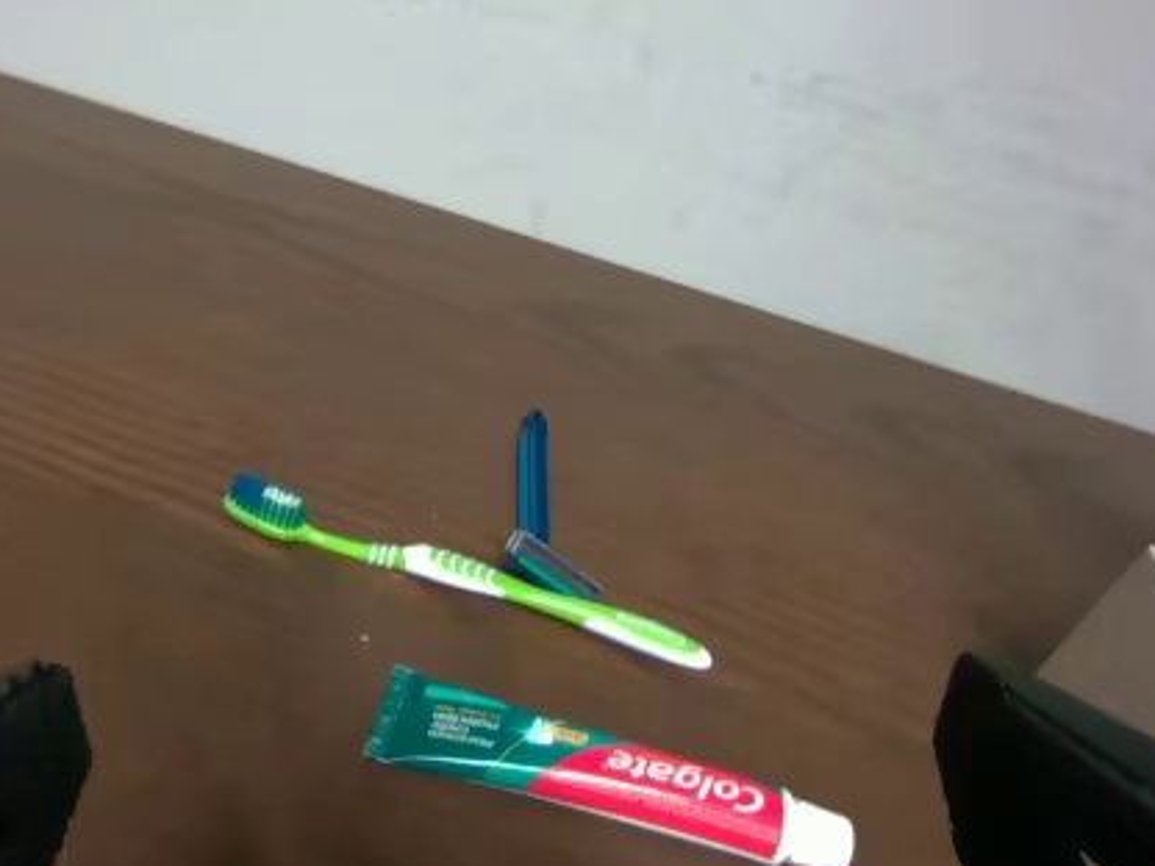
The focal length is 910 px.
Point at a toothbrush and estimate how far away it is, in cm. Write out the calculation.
Pixel: (265, 506)
Opposite edges: (230, 494), (705, 667)
Span in pixels = sqrt((705 - 230)^2 + (667 - 494)^2) = 506 px
Real span ≈ 18.4 cm
Distance from the camera = focal length * real span / span in pixels = 910 * 18.4 / 506 = 33.1 cm
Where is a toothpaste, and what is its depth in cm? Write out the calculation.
Pixel: (448, 731)
Opposite edges: (604, 815), (627, 742)
Span in pixels = sqrt((627 - 604)^2 + (815 - 742)^2) = 77 px
Real span ≈ 2.2 cm
Distance from the camera = focal length * real span / span in pixels = 910 * 2.2 / 77 = 26.0 cm
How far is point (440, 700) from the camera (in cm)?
27.7
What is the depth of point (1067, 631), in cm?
40.3
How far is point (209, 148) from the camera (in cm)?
60.9
